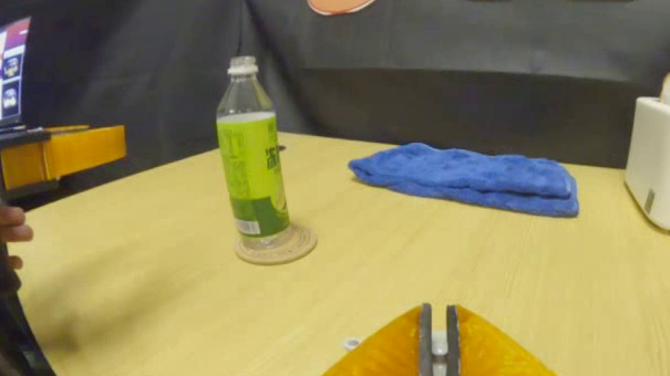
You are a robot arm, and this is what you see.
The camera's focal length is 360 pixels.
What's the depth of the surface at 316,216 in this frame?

Approximately 46.1 centimeters.

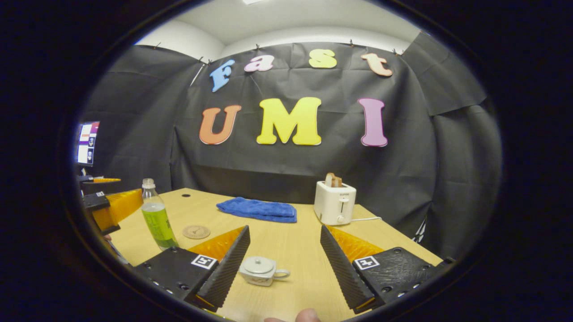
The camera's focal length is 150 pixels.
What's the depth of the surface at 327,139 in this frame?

Approximately 71.1 centimeters.

